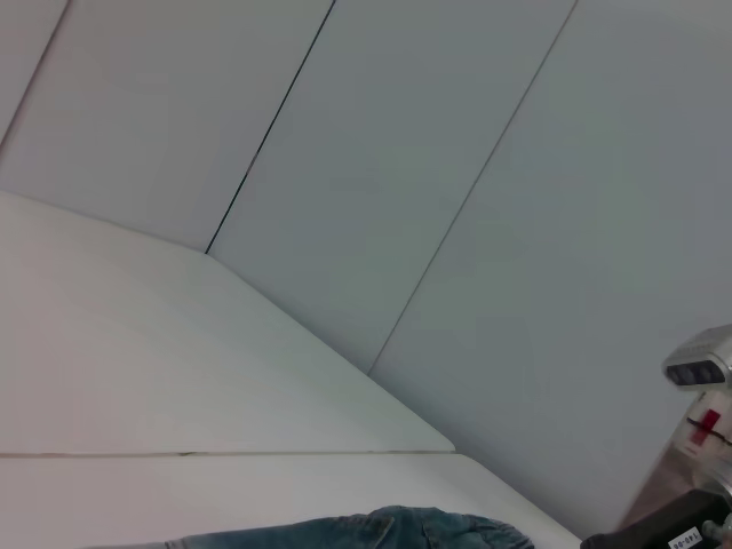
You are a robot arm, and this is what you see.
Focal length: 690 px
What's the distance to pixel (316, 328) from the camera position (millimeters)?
Approximately 1110mm
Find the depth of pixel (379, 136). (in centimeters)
Approximately 110.6cm
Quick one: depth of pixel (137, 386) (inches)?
Approximately 22.9in
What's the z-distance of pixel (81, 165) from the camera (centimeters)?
Approximately 100.2cm
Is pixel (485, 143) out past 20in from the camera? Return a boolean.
True
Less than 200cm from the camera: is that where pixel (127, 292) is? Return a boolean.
True
